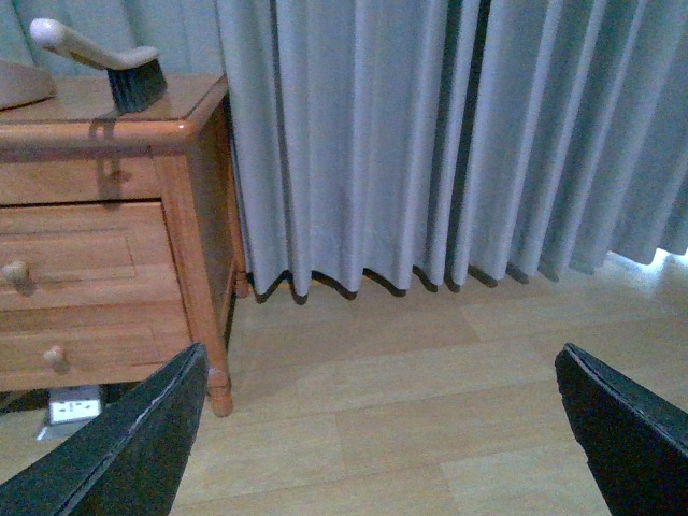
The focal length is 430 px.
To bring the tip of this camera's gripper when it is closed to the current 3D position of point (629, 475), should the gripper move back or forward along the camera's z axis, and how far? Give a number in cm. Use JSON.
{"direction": "back", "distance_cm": 2.2}

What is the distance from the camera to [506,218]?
0.964 metres

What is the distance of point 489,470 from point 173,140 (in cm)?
66.5

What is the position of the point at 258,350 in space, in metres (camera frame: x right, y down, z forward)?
(-0.184, 0.188, 0.917)

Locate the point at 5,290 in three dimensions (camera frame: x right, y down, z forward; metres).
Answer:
(-0.455, 0.037, 0.570)

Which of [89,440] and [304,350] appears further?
[304,350]

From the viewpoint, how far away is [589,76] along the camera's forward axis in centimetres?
86.2

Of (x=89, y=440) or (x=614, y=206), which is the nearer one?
(x=89, y=440)

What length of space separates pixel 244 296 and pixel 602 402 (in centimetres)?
104.0

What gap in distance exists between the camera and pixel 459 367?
0.876m

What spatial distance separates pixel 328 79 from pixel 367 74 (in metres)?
0.089

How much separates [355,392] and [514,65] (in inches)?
27.82

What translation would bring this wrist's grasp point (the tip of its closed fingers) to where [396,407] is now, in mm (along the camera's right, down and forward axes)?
(87, 244, 686)

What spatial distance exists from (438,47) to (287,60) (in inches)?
10.79

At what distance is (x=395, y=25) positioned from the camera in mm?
782

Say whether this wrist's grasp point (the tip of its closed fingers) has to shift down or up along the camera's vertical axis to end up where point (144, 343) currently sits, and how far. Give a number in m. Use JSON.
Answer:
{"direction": "down", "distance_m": 0.098}

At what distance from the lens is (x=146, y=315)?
2.009 ft

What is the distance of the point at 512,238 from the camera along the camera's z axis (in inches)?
41.75

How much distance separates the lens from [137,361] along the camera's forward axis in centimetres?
65.1

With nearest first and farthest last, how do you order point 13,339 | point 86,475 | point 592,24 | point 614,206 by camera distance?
1. point 86,475
2. point 13,339
3. point 592,24
4. point 614,206

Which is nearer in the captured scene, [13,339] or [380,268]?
[13,339]

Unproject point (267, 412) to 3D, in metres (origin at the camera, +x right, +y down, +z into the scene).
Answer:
(-0.140, 0.271, 0.774)

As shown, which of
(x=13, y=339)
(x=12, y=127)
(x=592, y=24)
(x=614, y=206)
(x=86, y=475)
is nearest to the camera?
(x=86, y=475)

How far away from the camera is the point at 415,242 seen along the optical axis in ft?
3.382

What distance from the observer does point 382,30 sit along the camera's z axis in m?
0.780

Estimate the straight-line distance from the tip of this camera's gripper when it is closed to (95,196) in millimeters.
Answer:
545

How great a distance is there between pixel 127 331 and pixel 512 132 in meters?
0.803
